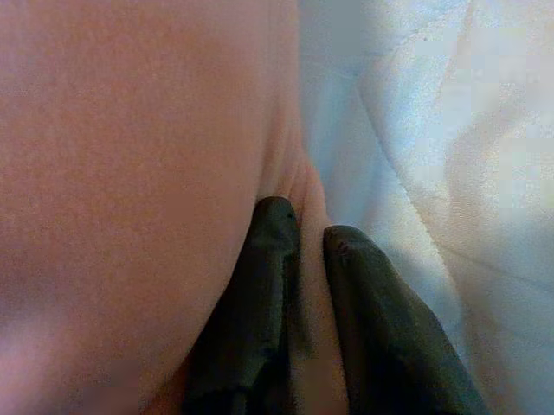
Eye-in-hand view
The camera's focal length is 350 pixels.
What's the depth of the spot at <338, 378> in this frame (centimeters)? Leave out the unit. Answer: 6.8
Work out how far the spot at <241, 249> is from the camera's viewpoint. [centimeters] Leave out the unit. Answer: 7.0
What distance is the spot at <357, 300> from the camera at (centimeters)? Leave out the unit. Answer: 6.7
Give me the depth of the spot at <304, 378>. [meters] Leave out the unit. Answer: 0.068
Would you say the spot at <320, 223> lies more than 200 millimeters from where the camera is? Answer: No
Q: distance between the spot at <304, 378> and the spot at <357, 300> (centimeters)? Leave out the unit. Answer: 1.8
